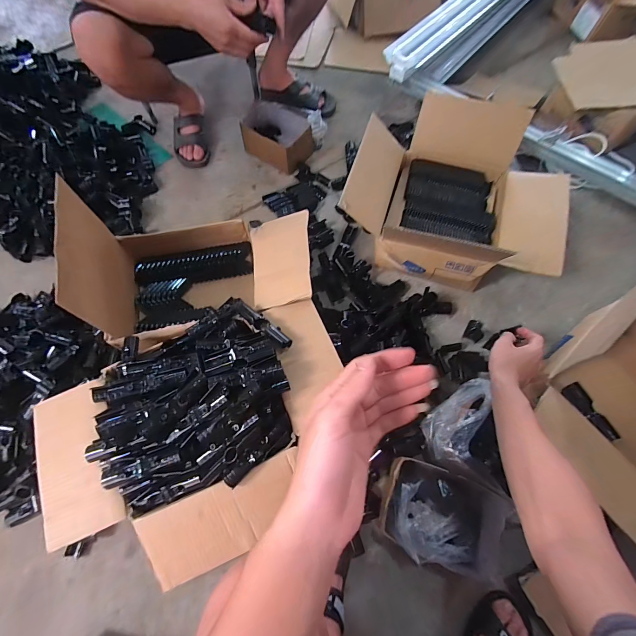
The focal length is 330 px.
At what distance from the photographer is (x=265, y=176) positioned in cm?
103.2

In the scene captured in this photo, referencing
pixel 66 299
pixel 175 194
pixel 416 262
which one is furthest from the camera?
pixel 175 194

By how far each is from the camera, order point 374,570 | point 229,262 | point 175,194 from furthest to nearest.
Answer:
1. point 175,194
2. point 229,262
3. point 374,570

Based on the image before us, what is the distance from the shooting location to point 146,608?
0.618m

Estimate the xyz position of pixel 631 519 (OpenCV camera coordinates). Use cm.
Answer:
(52.3, 33.6, 55.1)

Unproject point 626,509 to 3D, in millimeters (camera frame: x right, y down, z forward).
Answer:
(518, 322, 555)

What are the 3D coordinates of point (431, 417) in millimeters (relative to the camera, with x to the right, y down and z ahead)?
(238, 208, 694)

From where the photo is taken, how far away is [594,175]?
88.7 centimetres

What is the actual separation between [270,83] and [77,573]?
55.87 inches

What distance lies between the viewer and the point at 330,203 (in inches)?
38.35

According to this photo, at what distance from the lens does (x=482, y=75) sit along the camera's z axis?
1.193 m

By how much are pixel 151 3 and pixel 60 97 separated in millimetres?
736

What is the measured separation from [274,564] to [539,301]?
89.2cm

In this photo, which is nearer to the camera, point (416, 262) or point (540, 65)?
point (416, 262)

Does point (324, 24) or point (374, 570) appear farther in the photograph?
point (324, 24)

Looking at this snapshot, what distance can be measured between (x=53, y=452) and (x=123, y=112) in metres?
1.107

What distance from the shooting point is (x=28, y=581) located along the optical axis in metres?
0.643

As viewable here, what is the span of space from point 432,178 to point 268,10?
21.12 inches

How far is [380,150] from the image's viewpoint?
82.3cm

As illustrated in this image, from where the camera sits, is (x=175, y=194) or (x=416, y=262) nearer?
(x=416, y=262)

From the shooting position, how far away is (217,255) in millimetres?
892

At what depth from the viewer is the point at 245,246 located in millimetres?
890

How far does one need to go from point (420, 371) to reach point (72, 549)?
2.592 feet
